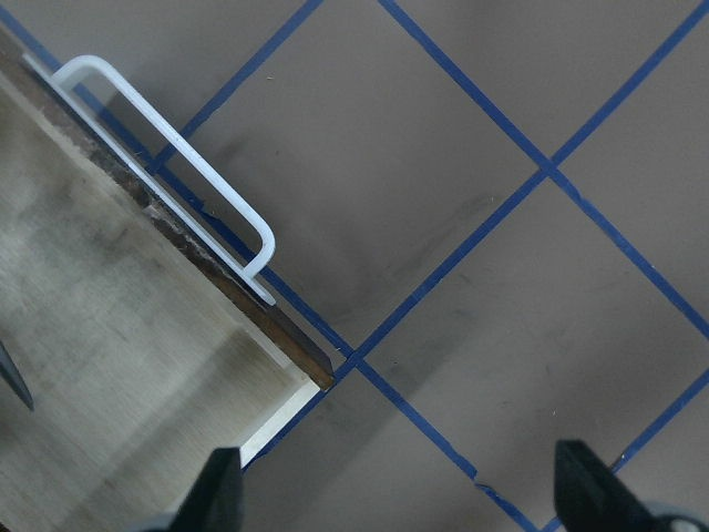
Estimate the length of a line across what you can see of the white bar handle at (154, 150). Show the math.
Real size ≈ 16.6 cm
Endpoints: (67, 62), (265, 263)
Size in pixels = sqrt((265 - 67)^2 + (263 - 62)^2) = 282 px
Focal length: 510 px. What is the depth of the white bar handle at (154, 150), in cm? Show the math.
Distance from the camera = focal length * real size / size in pixels = 510 * 16.6 / 282 = 30.0 cm
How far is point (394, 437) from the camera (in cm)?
46.0
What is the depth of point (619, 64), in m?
0.440
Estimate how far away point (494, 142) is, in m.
0.444
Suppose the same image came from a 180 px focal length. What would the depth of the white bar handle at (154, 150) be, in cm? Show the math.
Distance from the camera = focal length * real size / size in pixels = 180 * 16.6 / 282 = 10.6 cm
